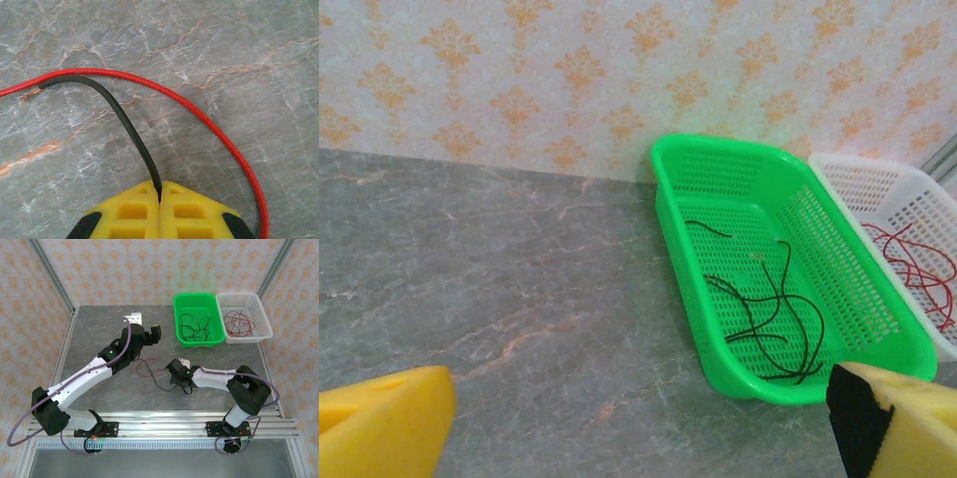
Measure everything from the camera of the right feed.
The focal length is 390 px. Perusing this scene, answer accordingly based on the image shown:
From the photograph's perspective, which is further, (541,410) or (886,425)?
(541,410)

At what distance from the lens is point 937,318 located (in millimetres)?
585

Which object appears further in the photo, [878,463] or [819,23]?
[819,23]

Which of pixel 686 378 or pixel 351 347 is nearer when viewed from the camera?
pixel 351 347

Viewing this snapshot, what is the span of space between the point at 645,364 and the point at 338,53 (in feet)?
1.54

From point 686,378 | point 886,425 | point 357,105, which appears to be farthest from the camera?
point 357,105

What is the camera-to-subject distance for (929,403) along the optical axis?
6.9cm

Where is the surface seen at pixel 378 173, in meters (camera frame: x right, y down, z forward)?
(-0.320, -0.083, 0.488)

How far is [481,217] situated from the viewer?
1.600 feet

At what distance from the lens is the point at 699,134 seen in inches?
22.41

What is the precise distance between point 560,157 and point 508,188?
0.09 m

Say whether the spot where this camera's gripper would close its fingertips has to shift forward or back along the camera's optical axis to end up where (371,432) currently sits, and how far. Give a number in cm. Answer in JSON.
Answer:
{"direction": "back", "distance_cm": 2.4}

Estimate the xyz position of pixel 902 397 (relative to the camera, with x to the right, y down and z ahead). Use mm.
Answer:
(49, 29, 71)

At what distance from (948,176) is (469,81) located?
0.77m

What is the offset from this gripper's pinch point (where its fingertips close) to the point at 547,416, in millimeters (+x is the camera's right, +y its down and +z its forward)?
(-80, 128, 265)

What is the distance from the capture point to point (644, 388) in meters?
0.40

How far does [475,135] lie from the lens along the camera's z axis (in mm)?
514

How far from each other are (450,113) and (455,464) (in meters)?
0.39

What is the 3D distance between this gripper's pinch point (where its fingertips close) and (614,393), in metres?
0.32

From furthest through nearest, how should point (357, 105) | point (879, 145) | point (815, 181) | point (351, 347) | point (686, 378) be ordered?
point (879, 145), point (815, 181), point (357, 105), point (686, 378), point (351, 347)

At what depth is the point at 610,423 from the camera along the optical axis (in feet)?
1.21

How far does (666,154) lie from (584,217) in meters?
0.14

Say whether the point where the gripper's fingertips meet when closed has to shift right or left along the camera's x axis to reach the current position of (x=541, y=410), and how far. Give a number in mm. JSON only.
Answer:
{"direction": "left", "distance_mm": 86}

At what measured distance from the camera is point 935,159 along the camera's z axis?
2.195 ft

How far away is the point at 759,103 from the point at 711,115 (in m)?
0.07

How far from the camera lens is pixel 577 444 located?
350 mm

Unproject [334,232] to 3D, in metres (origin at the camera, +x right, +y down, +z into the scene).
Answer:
(-0.324, -0.009, 0.421)
